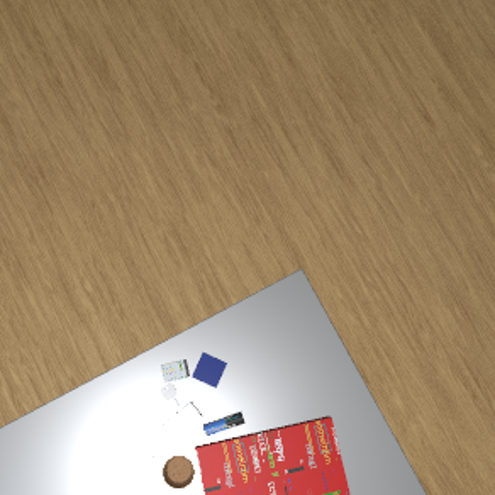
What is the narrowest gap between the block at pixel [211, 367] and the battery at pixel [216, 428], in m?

0.053

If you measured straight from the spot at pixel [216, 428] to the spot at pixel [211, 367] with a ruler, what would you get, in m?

0.107

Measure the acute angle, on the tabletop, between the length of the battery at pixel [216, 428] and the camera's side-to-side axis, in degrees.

19

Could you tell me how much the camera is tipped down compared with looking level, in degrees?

80

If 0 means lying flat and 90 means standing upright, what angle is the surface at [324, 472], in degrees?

0

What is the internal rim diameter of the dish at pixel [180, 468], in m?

0.051

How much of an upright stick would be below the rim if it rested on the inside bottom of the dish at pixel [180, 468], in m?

0.018

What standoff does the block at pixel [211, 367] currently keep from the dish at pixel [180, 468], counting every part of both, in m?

0.127

